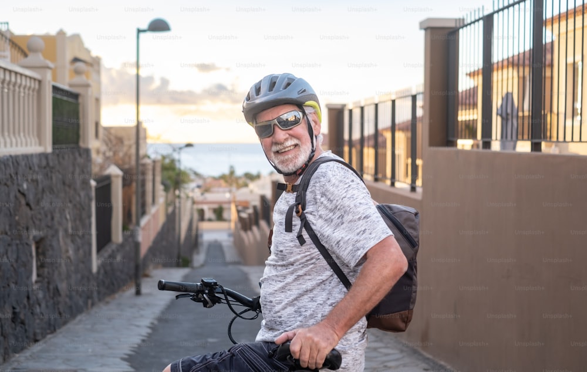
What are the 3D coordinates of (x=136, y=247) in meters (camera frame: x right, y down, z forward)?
(-4.43, 1.73, 19.03)

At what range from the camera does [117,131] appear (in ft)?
117

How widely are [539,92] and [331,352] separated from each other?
13.8ft

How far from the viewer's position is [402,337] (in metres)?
8.84

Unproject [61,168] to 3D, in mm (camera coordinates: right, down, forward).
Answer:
(-3863, -288, 11227)

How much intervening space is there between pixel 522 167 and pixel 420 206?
2896 mm

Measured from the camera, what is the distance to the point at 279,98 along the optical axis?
249 centimetres

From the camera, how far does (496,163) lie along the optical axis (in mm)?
5879

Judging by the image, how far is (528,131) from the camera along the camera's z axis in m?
5.91

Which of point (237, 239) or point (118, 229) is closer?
point (118, 229)

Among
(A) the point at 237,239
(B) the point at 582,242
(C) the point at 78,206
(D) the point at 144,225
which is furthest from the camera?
(A) the point at 237,239

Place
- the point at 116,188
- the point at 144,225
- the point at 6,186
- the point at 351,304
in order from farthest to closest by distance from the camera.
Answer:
the point at 144,225, the point at 116,188, the point at 6,186, the point at 351,304

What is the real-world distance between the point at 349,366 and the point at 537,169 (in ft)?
11.0

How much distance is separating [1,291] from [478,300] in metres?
5.22

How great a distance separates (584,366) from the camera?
439 centimetres

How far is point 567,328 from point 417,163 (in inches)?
187

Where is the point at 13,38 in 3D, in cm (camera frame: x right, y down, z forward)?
(-958, -505, 2306)

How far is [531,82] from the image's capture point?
5.80 m

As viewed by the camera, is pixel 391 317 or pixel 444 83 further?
pixel 444 83

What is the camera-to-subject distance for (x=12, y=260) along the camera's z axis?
319 inches

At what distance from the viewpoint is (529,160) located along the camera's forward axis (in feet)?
17.3

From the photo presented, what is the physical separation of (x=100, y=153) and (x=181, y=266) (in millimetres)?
11598

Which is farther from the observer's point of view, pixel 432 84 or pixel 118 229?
pixel 118 229
